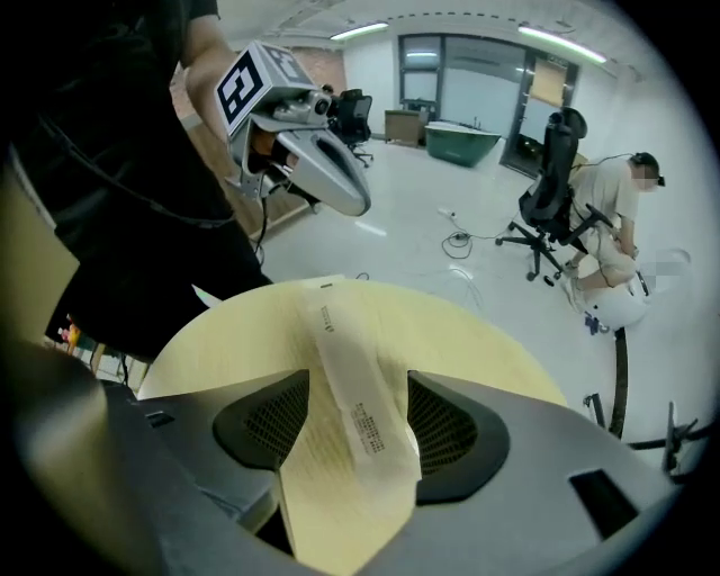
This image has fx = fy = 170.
The surface at (x=340, y=198) vs the surface at (x=306, y=168), which is nearer the lens?
Answer:
surface at (x=306, y=168)
depth of the surface at (x=279, y=180)
Give it in inches.
Answer:
7.6
Camera-to-surface at (x=362, y=194) range? Give it in inches.
Answer:
7.3
Now find how far the surface at (x=362, y=194) is from the surface at (x=279, y=180). Give it in inches.
Answer:
4.6
For the log: distance between the surface at (x=340, y=198) and the surface at (x=306, y=168)? Give it in inches.
Answer:
1.9
